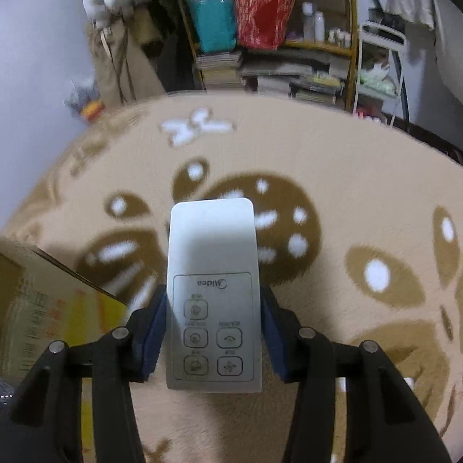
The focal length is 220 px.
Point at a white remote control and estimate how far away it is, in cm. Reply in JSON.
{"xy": [212, 330], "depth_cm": 9.9}
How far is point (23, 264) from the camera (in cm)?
7.6
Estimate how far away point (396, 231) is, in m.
0.160
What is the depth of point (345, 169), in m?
0.207
